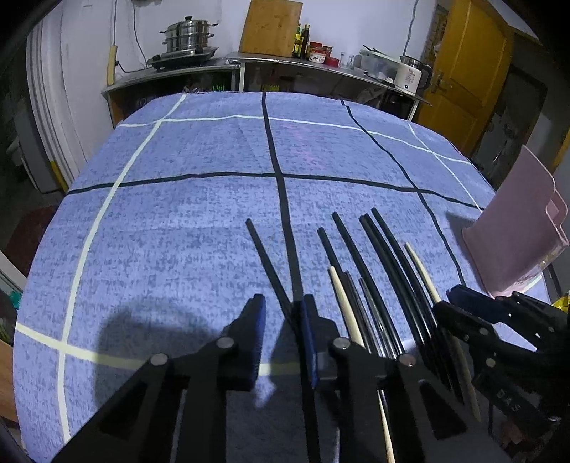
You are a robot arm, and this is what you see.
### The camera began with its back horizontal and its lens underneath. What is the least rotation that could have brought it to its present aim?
About 40 deg

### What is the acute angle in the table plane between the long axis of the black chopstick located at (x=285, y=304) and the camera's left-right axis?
About 67 deg

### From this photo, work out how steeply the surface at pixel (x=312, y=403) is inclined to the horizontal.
About 0 deg

